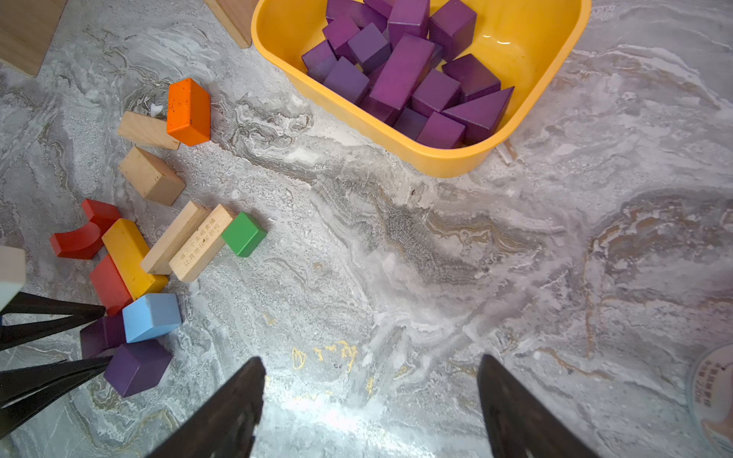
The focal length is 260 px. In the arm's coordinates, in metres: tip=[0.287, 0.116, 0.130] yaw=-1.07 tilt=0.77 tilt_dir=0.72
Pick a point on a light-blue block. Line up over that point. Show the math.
Light-blue block: at (151, 317)
Spot straight below the gripper: (397, 335)
Offset right in the image ≈ -0.214 m
Offset up in the image ≈ 0.010 m
Image right, in the arm's axes = (cos(yaw), sin(yaw)) = (cos(-1.07), sin(-1.07)) = (0.480, -0.877)
Image up, in the arm's axes = (-sin(yaw), cos(yaw)) = (0.877, 0.480)
Move = offset right · image right + offset up · image up = -0.214 · (0.480, -0.877) + 0.010 · (0.877, 0.480) = (-0.094, 0.192) m
Goal = tip + move = (0.287, 0.116) + (-0.094, 0.192) = (0.193, 0.308) m
Distance to move = √((-0.094)² + 0.192²) = 0.214 m
Lined up before moving (within 0.02 m)? 0.214 ≥ 0.02, so no
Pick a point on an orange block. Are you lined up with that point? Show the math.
Orange block: at (189, 102)
Spot straight below the gripper: (397, 335)
Offset right in the image ≈ -0.215 m
Offset up in the image ≈ 0.217 m
Image right, in the arm's axes = (cos(yaw), sin(yaw)) = (cos(-1.07), sin(-1.07)) = (0.480, -0.877)
Image up, in the arm's axes = (-sin(yaw), cos(yaw)) = (0.877, 0.480)
Move = offset right · image right + offset up · image up = -0.215 · (0.480, -0.877) + 0.217 · (0.877, 0.480) = (0.087, 0.293) m
Goal = tip + move = (0.287, 0.116) + (0.087, 0.293) = (0.374, 0.409) m
Distance to move = √(0.087² + 0.293²) = 0.306 m
Lined up (within 0.02 m)? 0.306 ≥ 0.02, so no
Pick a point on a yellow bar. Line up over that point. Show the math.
Yellow bar: at (123, 239)
Spot straight below the gripper: (397, 335)
Offset right in the image ≈ -0.287 m
Offset up in the image ≈ 0.082 m
Image right, in the arm's axes = (cos(yaw), sin(yaw)) = (cos(-1.07), sin(-1.07)) = (0.480, -0.877)
Image up, in the arm's axes = (-sin(yaw), cos(yaw)) = (0.877, 0.480)
Move = offset right · image right + offset up · image up = -0.287 · (0.480, -0.877) + 0.082 · (0.877, 0.480) = (-0.066, 0.291) m
Goal = tip + move = (0.287, 0.116) + (-0.066, 0.291) = (0.221, 0.407) m
Distance to move = √((-0.066)² + 0.291²) = 0.298 m
Lined up before moving (within 0.02 m)? 0.298 ≥ 0.02, so no
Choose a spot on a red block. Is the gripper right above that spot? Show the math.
Red block: at (77, 244)
Spot straight below the gripper: (397, 335)
Offset right in the image ≈ -0.350 m
Offset up in the image ≈ 0.080 m
Image right, in the arm's axes = (cos(yaw), sin(yaw)) = (cos(-1.07), sin(-1.07)) = (0.480, -0.877)
Image up, in the arm's axes = (-sin(yaw), cos(yaw)) = (0.877, 0.480)
Move = offset right · image right + offset up · image up = -0.350 · (0.480, -0.877) + 0.080 · (0.877, 0.480) = (-0.098, 0.345) m
Goal = tip + move = (0.287, 0.116) + (-0.098, 0.345) = (0.189, 0.461) m
Distance to move = √((-0.098)² + 0.345²) = 0.359 m
Lined up (within 0.02 m)? 0.359 ≥ 0.02, so no
